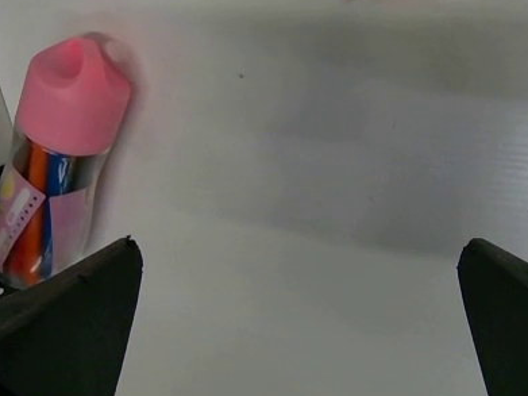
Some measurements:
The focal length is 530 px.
Q1. Right or left: which direction should I push the marker at <58, 166> to widen its gap from the photo's centre line? Return JSON.
A1. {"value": "left"}

Q2. One statement says the marker at <58, 166> is right of the image centre; another says it is left. Which should be accepted, the second or the first? Return JSON.
A2. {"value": "the second"}

